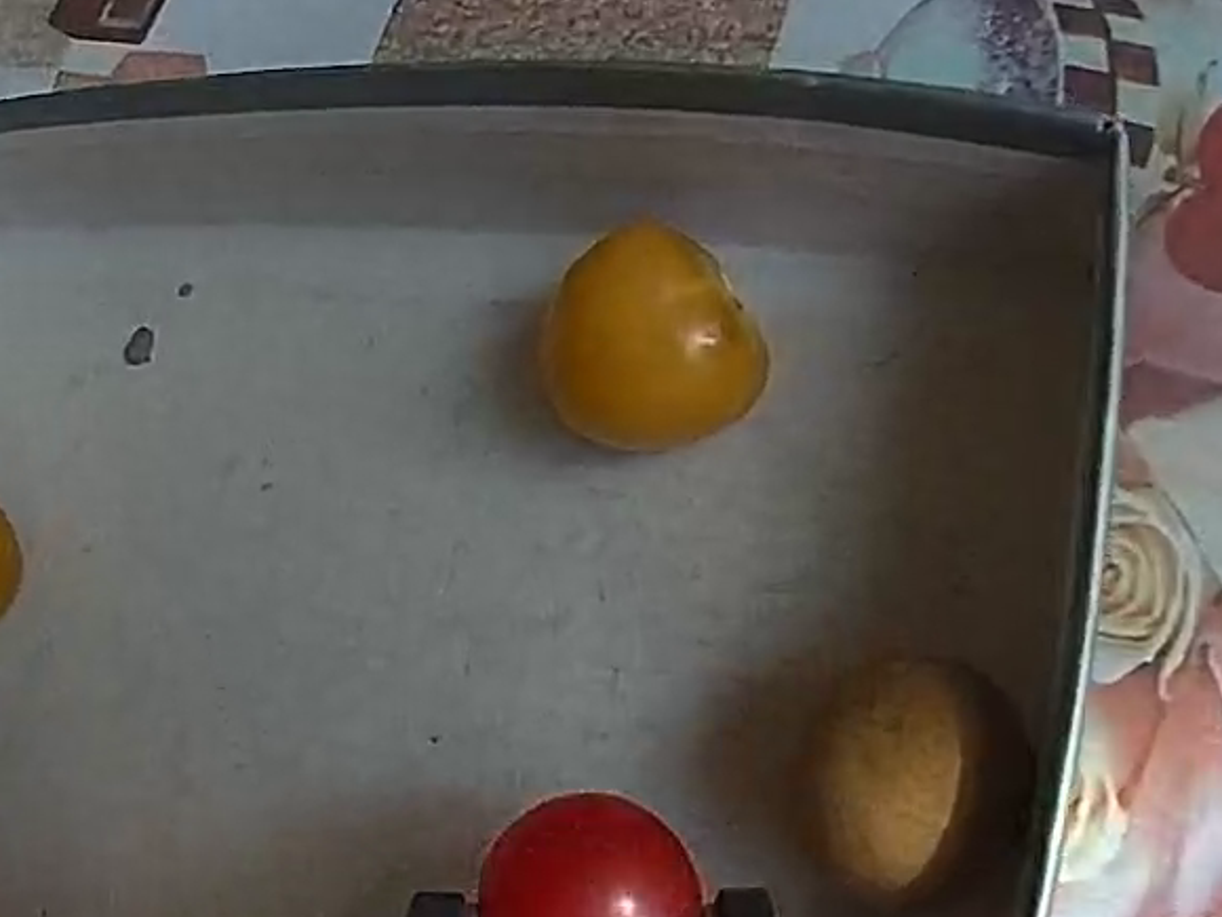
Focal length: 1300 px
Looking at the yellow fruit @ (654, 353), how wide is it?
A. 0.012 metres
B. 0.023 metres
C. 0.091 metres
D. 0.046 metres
B
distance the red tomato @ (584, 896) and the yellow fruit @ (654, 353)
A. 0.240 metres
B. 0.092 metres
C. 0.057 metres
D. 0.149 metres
C
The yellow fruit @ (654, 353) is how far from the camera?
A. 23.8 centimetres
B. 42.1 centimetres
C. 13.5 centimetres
C
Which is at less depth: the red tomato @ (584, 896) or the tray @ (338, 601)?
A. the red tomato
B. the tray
A
